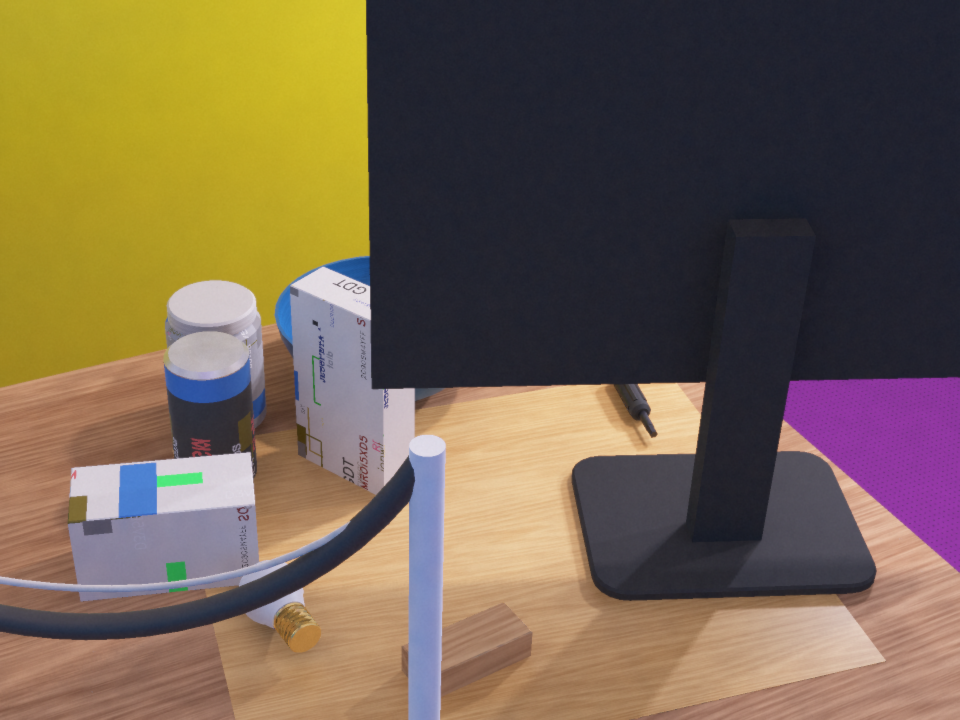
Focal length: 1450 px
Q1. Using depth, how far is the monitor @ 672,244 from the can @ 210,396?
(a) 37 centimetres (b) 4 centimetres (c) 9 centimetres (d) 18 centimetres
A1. (a)

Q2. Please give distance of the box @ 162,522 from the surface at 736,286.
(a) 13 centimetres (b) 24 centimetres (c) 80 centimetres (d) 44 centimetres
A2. (d)

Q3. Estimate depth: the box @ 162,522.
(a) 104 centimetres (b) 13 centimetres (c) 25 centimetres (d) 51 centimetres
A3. (a)

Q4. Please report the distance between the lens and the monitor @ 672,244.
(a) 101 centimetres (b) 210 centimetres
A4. (a)

